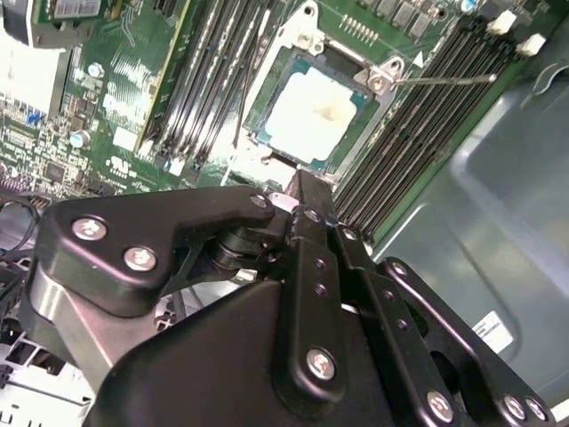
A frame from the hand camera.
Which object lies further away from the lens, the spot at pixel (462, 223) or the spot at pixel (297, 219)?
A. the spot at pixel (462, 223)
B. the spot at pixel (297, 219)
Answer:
A
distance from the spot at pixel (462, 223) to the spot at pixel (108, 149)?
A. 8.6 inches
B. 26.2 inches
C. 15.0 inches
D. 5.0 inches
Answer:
A
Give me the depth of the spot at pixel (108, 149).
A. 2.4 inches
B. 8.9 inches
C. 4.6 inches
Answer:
B
